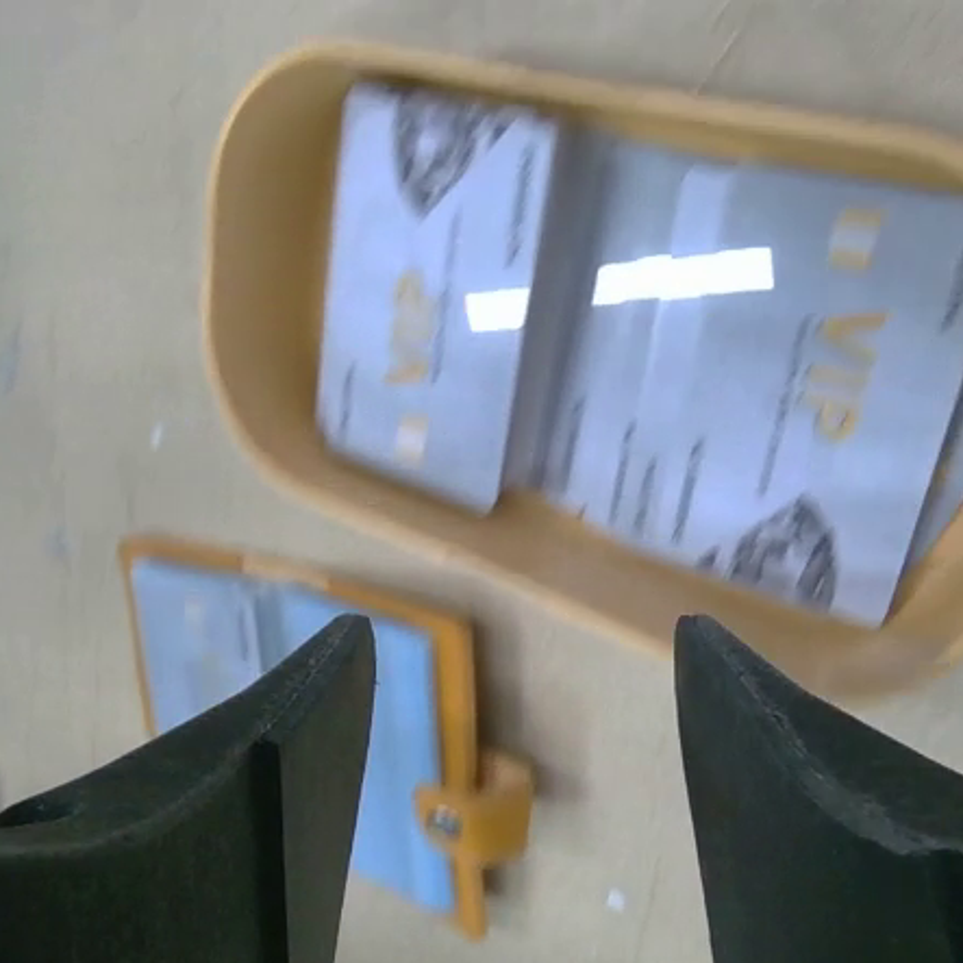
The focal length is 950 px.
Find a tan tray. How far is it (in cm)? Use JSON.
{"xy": [614, 588], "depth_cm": 20.7}
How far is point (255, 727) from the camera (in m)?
0.097
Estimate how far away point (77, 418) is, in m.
0.341
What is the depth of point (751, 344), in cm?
19.6
